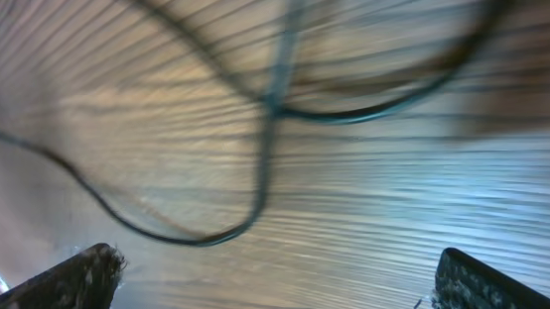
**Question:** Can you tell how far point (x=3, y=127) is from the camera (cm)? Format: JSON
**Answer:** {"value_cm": 30.4}

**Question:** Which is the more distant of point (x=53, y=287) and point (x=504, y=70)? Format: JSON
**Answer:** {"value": "point (x=504, y=70)"}

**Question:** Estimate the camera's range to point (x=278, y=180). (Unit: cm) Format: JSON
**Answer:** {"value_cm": 16.6}

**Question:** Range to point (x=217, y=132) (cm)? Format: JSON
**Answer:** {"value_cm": 16.9}

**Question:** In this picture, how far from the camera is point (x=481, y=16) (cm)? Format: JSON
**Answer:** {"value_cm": 9.2}

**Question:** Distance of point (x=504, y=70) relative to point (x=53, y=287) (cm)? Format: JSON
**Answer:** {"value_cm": 13.2}

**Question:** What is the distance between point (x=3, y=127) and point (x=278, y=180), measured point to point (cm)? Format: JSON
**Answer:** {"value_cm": 29.3}

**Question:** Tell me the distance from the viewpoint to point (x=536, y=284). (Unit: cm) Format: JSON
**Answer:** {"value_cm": 12.6}

